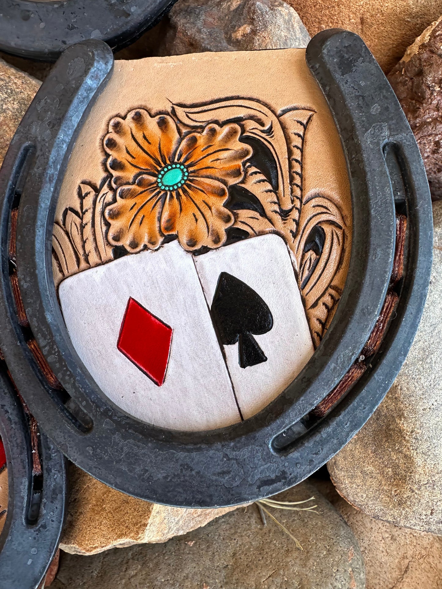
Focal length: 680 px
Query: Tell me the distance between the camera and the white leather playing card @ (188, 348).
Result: It's about 20.1 centimetres away.
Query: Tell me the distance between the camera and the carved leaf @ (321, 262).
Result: Around 19.8 centimetres.
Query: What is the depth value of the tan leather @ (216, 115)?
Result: The depth is 21.0 centimetres.
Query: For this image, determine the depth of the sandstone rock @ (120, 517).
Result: It's about 24.3 centimetres away.
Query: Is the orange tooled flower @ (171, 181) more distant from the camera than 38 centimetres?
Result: Nope
